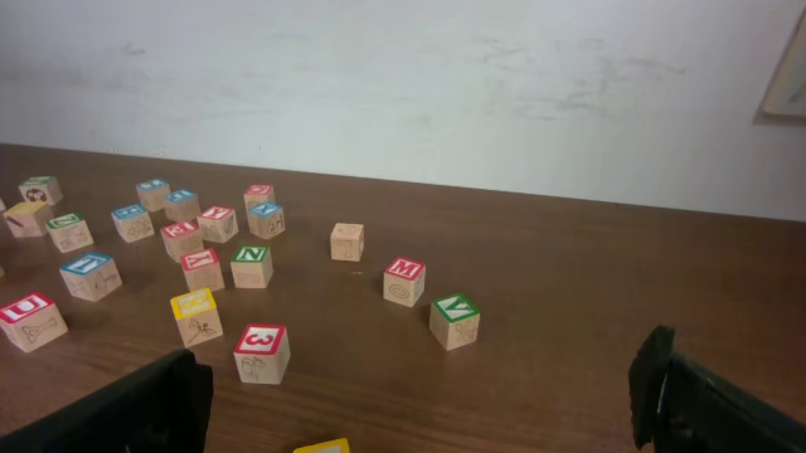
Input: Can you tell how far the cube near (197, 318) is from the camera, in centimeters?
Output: It's roughly 32.2 cm from the lens.
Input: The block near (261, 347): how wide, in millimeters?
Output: Best guess: 41 mm.
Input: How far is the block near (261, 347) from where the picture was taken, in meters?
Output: That's 0.290 m.
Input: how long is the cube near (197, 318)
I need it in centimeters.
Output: It measures roughly 4.1 cm.
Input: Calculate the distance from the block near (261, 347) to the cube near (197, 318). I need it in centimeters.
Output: About 7.1 cm apart.
